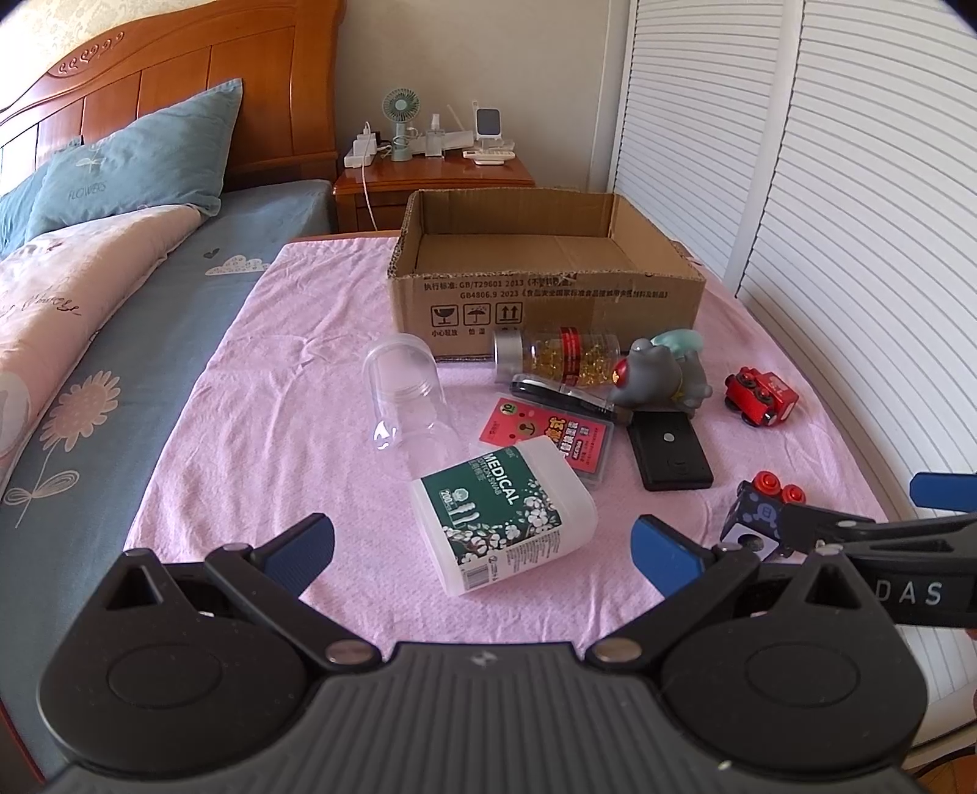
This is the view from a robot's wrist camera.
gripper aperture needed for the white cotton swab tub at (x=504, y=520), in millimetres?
Approximately 83 millimetres

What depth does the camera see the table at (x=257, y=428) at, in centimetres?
Approximately 30.5 centimetres

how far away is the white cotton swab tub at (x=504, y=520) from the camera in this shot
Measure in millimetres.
Approximately 212 millimetres

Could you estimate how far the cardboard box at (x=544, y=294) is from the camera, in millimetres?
Approximately 325 millimetres

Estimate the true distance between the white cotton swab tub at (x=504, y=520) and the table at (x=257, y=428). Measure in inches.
Approximately 8.0 inches

